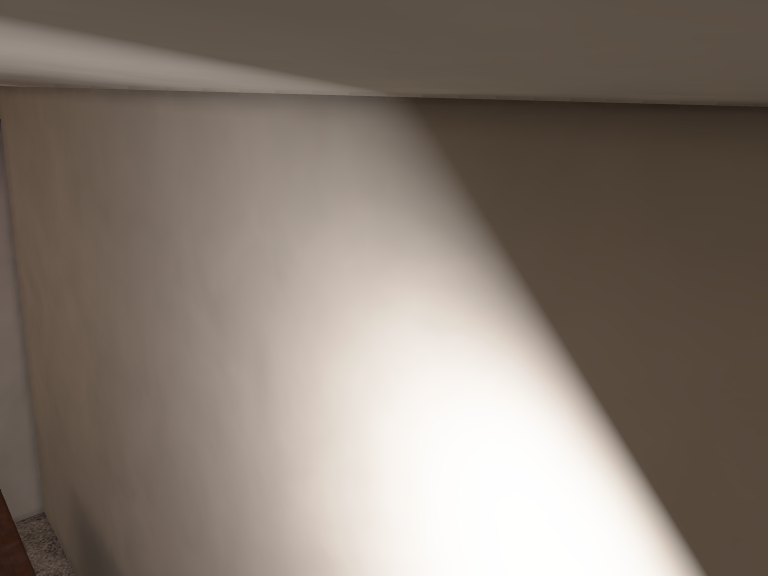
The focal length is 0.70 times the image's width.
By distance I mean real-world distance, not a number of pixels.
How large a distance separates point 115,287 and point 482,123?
4.500 ft

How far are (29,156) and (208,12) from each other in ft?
7.818

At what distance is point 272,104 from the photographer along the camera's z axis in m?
0.909

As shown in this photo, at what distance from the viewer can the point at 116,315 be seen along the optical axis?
65.04 inches

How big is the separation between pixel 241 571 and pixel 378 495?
0.615m

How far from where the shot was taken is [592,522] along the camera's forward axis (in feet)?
1.924

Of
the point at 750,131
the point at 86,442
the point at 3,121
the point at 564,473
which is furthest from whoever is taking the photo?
the point at 3,121

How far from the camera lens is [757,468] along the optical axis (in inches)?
18.34

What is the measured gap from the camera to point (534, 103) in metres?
0.568

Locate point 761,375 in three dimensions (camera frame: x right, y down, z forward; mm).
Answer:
(316, 73, 454)

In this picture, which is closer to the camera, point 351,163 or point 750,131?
point 750,131

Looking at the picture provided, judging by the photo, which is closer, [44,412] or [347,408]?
[347,408]

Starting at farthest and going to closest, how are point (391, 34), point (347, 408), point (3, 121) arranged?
1. point (3, 121)
2. point (347, 408)
3. point (391, 34)

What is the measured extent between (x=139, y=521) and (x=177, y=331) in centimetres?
84.4

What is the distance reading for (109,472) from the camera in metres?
1.954

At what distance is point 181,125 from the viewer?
1.162 metres

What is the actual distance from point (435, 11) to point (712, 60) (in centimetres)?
13.8

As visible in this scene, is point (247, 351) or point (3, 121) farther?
point (3, 121)

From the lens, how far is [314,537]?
100.3cm

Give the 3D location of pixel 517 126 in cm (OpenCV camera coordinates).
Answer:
(14.4, -17.4, 58.6)

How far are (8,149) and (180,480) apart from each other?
73.50 inches

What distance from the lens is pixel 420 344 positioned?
0.737m

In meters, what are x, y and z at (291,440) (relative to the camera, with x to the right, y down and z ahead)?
(-0.173, 0.285, 1.014)
